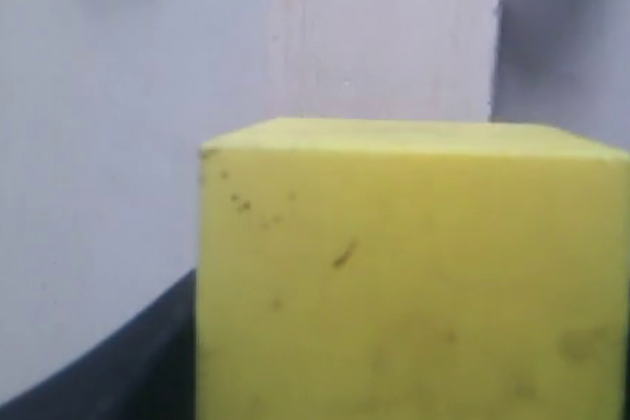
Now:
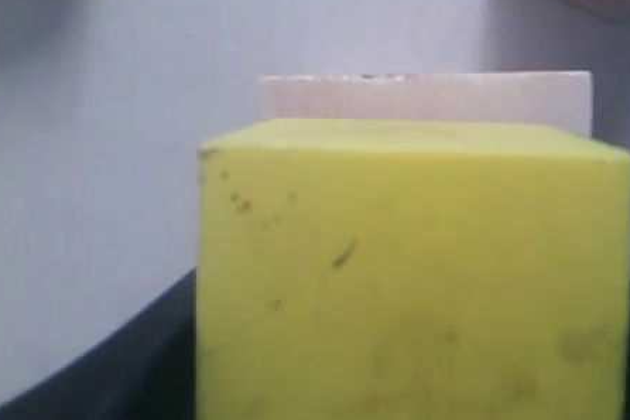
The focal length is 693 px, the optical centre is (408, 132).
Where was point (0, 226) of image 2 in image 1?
[95, 75]
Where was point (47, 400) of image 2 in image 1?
on the gripper
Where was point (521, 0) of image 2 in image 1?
out of view
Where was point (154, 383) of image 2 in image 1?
on the gripper
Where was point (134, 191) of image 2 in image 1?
[192, 58]
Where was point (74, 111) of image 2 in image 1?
out of view
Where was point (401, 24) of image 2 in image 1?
out of view
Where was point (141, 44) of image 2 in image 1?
out of view
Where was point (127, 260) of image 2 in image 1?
[182, 109]
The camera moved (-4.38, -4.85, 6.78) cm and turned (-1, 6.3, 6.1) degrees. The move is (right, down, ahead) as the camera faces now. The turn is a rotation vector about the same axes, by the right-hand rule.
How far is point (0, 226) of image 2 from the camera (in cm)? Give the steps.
Same point in image 1: (95, 75)
Lens distortion: small
Without the rotation = (95, 75) rotated by (1, -6.3, -6.1) degrees = (-8, 99)
Parallax in y = 99 - 226 = -127 px
Pixels from centre = 99 - 132 = -33 px
Depth = (focal length · move down - pixels from centre · move ahead) / parallax = (693 · (-4.85) - (-33) · 6.78) / (-127) = (-3361.05 - (-223.74)) / (-127) = -3137.31 / (-127) = 24.7 cm
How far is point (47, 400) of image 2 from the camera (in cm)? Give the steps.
Same point in image 1: it moves with the camera, so can't triangulate
Depth by eye ≈ 7.5 cm
